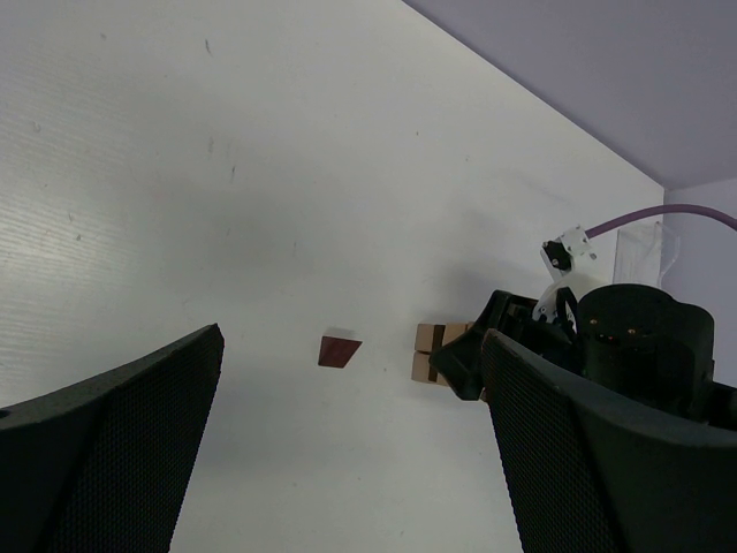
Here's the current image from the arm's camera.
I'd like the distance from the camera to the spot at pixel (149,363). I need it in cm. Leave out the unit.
10.7
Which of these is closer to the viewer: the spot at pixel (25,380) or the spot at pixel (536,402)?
spot at pixel (536,402)
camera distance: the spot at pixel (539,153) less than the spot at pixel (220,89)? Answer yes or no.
no
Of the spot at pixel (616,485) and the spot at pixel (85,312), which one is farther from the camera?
spot at pixel (85,312)
